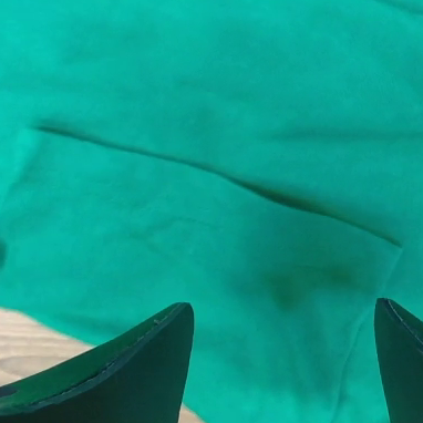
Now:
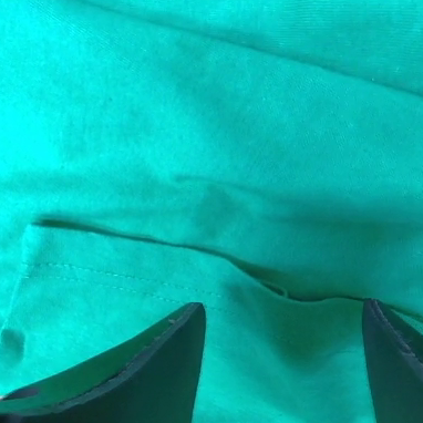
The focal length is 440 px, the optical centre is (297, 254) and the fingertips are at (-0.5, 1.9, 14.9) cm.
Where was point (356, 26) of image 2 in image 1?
out of view
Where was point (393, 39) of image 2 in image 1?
out of view
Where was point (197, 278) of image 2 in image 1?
[189, 192]
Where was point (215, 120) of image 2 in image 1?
[220, 23]
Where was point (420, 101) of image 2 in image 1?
[403, 14]
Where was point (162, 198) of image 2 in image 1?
[160, 107]
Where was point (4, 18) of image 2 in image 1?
out of view
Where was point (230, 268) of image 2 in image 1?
[223, 184]
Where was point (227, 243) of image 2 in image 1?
[222, 156]
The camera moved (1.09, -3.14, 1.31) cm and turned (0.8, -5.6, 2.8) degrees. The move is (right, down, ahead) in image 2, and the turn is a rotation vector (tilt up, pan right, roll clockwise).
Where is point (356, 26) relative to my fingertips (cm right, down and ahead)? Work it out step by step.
Match in image 1: out of view, so can't triangulate
Depth: about 13.3 cm
Right of the camera = (x - centre x) * depth / focal length = (356 - 297) * 13.3 / 440 = 1.8 cm
Down from the camera = (y - centre y) * depth / focal length = (26 - 254) * 13.3 / 440 = -6.9 cm
Offset = (right, down, depth) - fingertips = (1.8, -6.9, 13.3) - (-0.5, 1.9, 14.9) = (2.3, -8.8, -1.6) cm
Between the fingers? no
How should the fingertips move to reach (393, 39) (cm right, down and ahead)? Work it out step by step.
Match in image 1: out of view, so can't triangulate
Depth: about 13.3 cm
Right of the camera = (x - centre x) * depth / focal length = (393 - 297) * 13.3 / 440 = 2.9 cm
Down from the camera = (y - centre y) * depth / focal length = (39 - 254) * 13.3 / 440 = -6.5 cm
Offset = (right, down, depth) - fingertips = (2.9, -6.5, 13.3) - (-0.5, 1.9, 14.9) = (3.4, -8.4, -1.6) cm
Between the fingers? no
